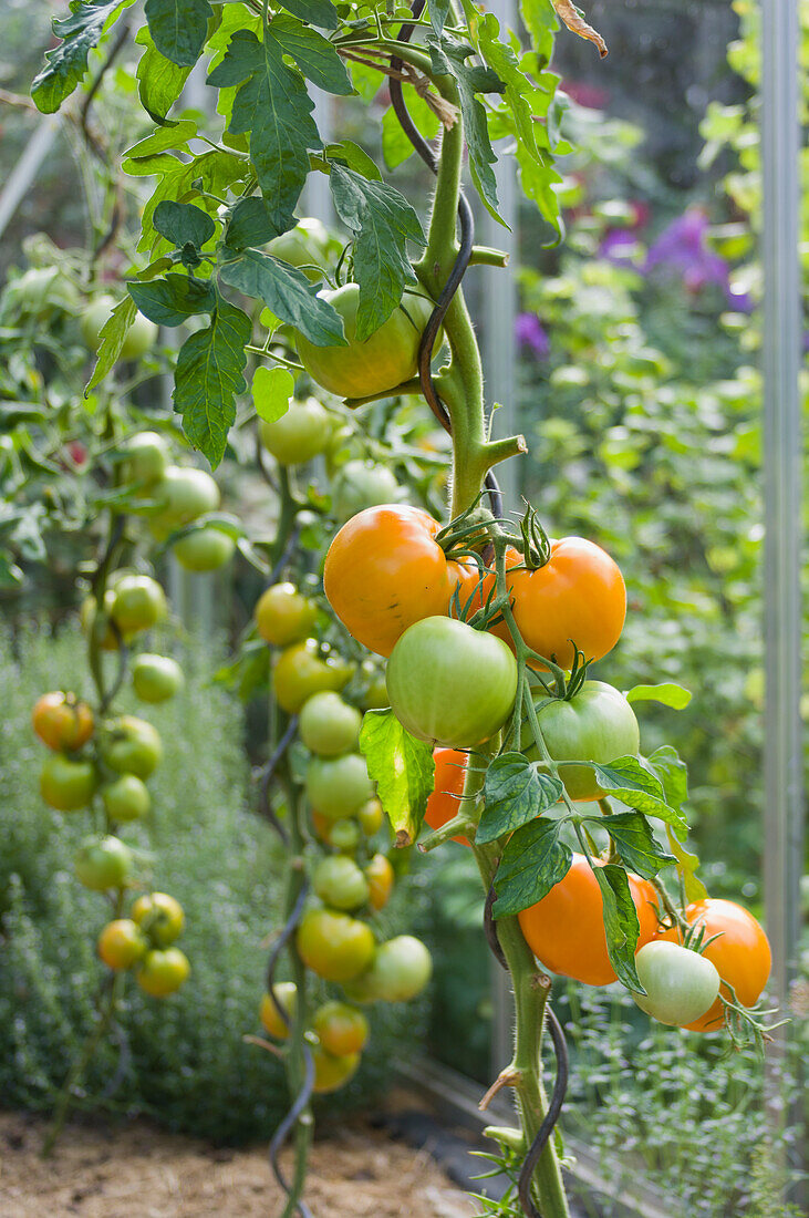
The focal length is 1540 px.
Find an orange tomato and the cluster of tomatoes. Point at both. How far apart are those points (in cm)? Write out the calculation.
Orange tomato: at (561, 600), depth ≈ 67.2 cm
Cluster of tomatoes: at (576, 728), depth ≈ 66.1 cm
Difference across the image ≈ 5.5 cm
Depth difference = 67.2 - 66.1 = 1.1 cm
Distance = √(difference across the image² + depth difference²) = √(5.5² + 1.1²) = 5.6 cm
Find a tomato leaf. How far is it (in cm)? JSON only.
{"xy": [269, 116], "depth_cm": 63.3}
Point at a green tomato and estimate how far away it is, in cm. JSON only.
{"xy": [371, 351], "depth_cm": 69.3}
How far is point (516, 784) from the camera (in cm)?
62.6
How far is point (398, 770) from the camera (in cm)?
73.9
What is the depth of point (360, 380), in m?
0.705
